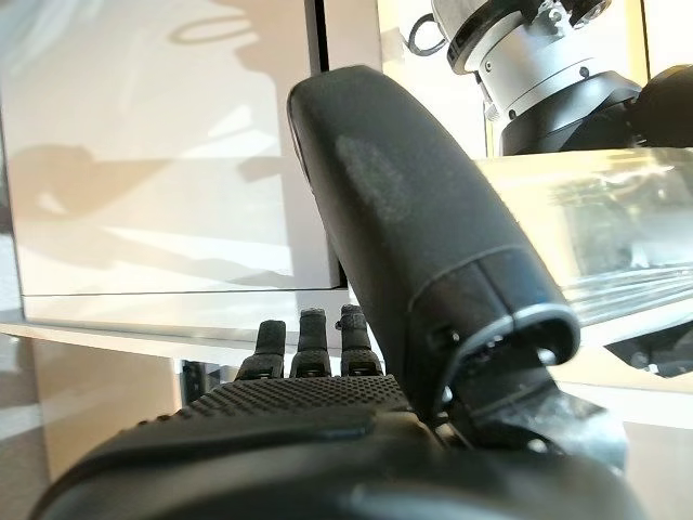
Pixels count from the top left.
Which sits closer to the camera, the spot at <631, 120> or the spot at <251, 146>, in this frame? spot at <631, 120>
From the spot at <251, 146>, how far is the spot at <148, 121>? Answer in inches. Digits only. 6.8
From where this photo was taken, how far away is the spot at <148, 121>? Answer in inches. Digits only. 15.2
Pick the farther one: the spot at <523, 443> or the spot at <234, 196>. spot at <234, 196>
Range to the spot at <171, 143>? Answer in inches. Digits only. 14.5
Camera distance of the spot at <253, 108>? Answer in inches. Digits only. 11.7
